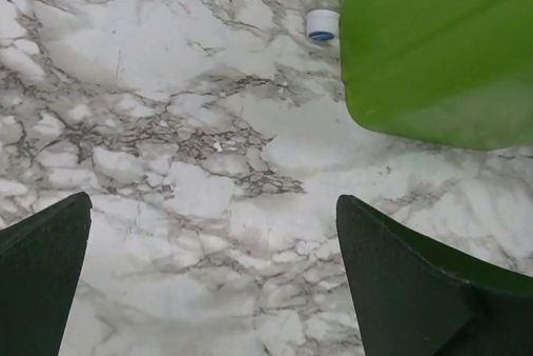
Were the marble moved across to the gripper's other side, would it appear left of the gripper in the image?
no

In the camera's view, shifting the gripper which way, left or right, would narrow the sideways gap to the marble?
left

